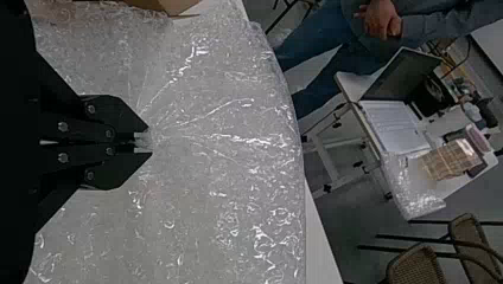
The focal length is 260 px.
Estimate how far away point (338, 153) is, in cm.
192.4
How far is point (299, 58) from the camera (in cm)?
120.4
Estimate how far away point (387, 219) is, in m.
1.903
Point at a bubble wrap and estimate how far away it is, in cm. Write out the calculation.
Position in the image: (418, 202)
Edges: (396, 155), (425, 213)
Span in pixels = sqrt((425 - 396)^2 + (213 - 155)^2) = 65 px
Real span: about 20.9 cm
Depth = focal length * real span / span in pixels = 260 * 20.9 / 65 = 83.6 cm
